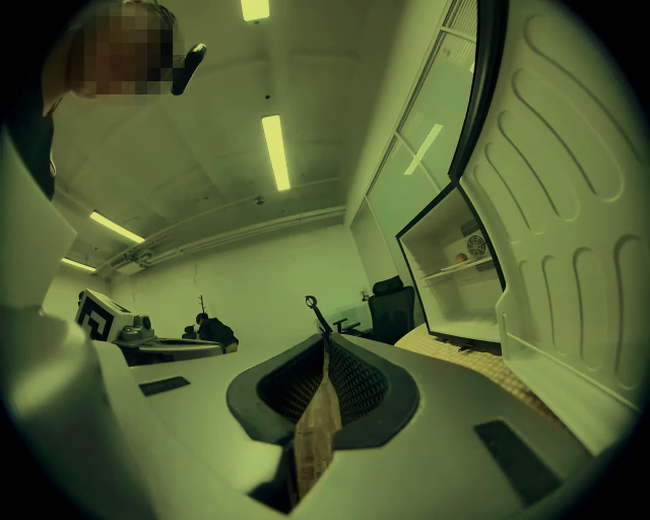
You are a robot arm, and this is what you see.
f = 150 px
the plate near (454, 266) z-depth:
0.42 meters
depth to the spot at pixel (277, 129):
1.35 meters
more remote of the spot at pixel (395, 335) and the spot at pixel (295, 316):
The spot at pixel (295, 316)
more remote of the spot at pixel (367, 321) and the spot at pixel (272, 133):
The spot at pixel (367, 321)
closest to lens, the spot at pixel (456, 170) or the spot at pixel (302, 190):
The spot at pixel (456, 170)
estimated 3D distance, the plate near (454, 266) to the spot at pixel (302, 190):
3.30 meters
